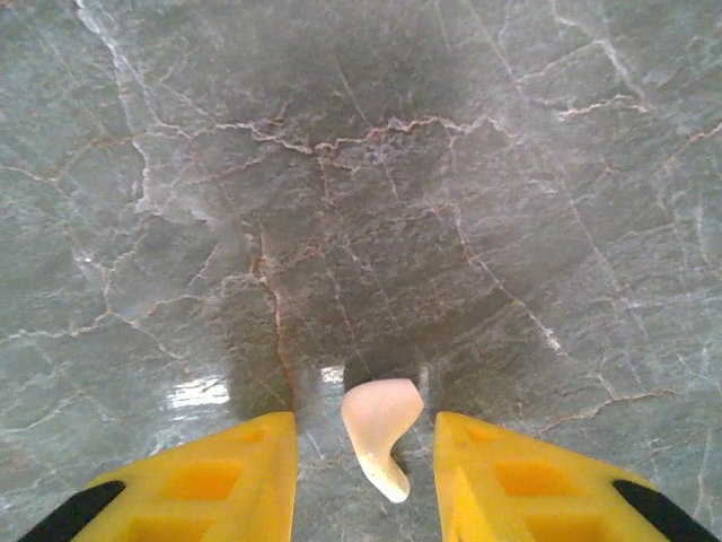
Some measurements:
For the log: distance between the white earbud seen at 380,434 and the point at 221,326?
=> About 4.0 cm
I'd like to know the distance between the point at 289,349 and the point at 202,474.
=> About 2.8 cm
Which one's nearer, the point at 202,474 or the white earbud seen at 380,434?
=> The point at 202,474
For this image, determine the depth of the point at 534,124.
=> About 7.6 cm
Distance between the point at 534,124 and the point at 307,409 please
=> About 7.2 cm
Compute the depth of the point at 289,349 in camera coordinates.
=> About 9.1 cm
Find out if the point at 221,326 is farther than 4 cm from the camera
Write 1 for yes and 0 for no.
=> 1
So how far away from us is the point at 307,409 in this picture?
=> About 9.6 cm
